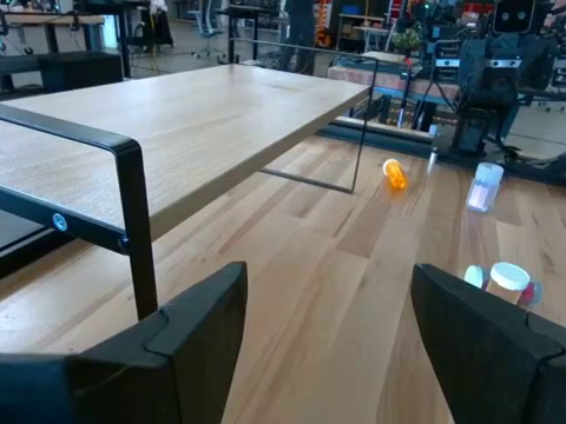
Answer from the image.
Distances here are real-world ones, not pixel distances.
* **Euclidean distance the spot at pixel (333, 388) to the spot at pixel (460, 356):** 202 mm
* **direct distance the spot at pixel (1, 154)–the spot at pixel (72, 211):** 82 mm
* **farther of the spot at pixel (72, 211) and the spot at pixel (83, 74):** The spot at pixel (83, 74)
